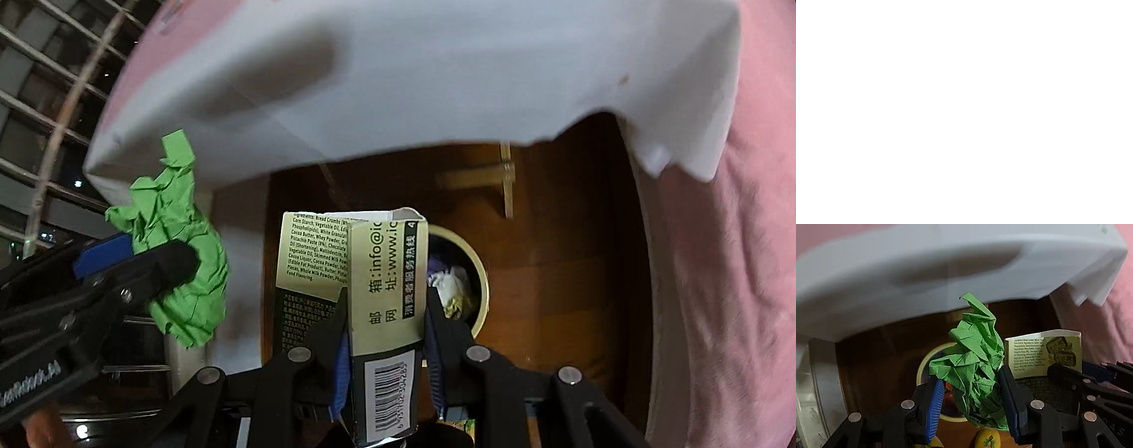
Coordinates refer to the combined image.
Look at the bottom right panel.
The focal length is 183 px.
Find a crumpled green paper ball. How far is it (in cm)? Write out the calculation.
Location: (975, 360)
Edge pixels: (928, 365), (1003, 361)
Span in the image = sqrt((1003 - 928)^2 + (365 - 361)^2) = 75 px
Physical span ≈ 4.8 cm
Distance from the camera = focal length * physical span / span in the image = 183 * 4.8 / 75 = 11.7 cm
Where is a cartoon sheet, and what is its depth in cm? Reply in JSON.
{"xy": [934, 258], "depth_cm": 18.8}
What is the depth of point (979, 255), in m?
0.206
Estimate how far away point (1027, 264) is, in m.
0.256
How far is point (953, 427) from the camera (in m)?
0.691
